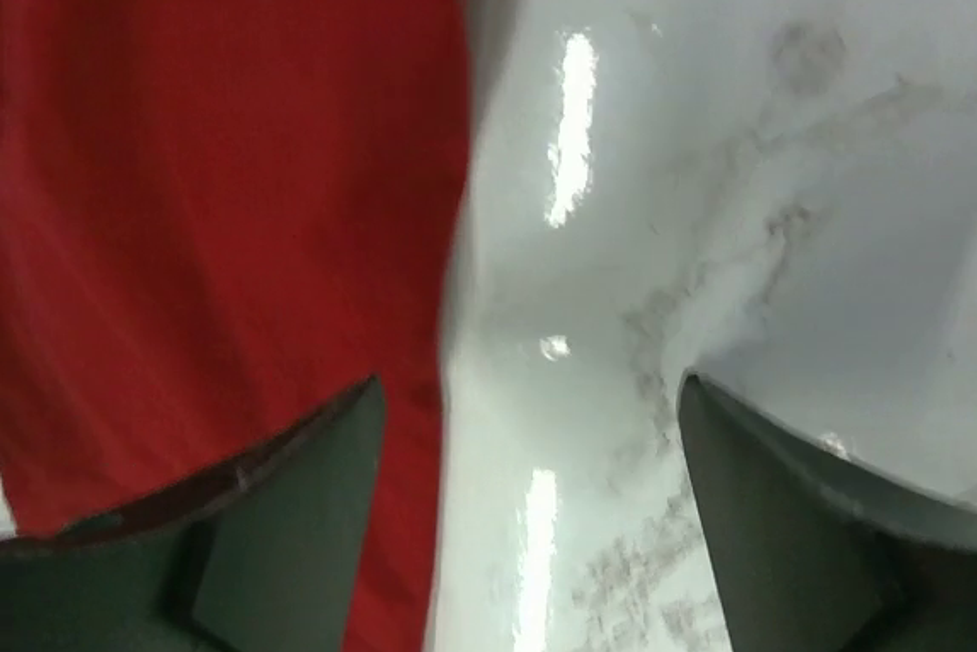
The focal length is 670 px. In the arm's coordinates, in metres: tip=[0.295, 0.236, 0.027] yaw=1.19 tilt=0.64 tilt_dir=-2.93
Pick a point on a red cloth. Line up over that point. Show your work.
Red cloth: at (235, 94)
Going straight down, the gripper lands at: (559, 368)
Offset right in the image ≈ -0.078 m
Offset up in the image ≈ 0.065 m
Image right, in the arm's axes = (cos(yaw), sin(yaw)) = (cos(1.19), sin(1.19)) = (0.372, 0.928)
Image up, in the arm's axes = (-sin(yaw), cos(yaw)) = (-0.928, 0.372)
Move = offset right × image right + offset up × image up = -0.078 × (0.372, 0.928) + 0.065 × (-0.928, 0.372) = (-0.089, -0.048) m
Goal = tip + move = (0.295, 0.236) + (-0.089, -0.048) = (0.206, 0.188) m
Length of the move = √((-0.089)² + (-0.048)²) = 0.101 m
Lined up before the move (within 0.02 m)? 0.101 ≥ 0.02, so no
